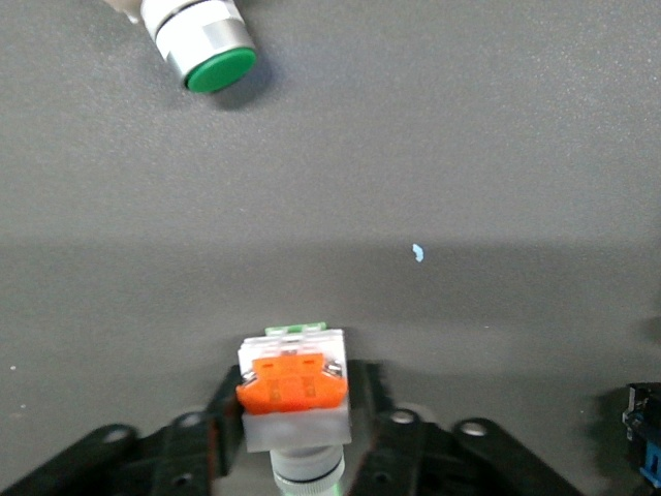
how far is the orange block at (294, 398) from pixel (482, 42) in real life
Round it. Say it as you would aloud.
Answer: Five inches.
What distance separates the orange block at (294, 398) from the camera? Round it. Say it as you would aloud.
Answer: Five inches.
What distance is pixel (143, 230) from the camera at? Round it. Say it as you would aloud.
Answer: Six inches.
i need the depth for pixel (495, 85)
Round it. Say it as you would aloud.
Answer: Six inches.
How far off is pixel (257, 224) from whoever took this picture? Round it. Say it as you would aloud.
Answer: Six inches.
